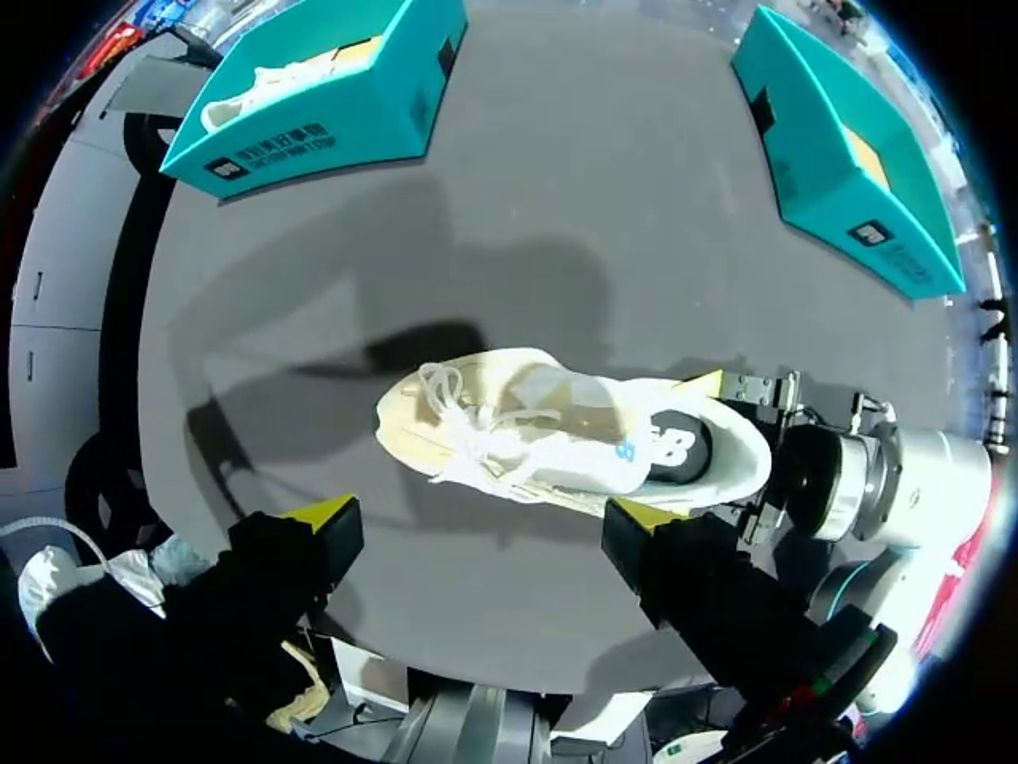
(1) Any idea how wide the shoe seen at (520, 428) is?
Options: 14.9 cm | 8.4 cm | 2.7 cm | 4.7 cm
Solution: 8.4 cm
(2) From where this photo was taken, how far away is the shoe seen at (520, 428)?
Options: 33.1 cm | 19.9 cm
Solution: 19.9 cm
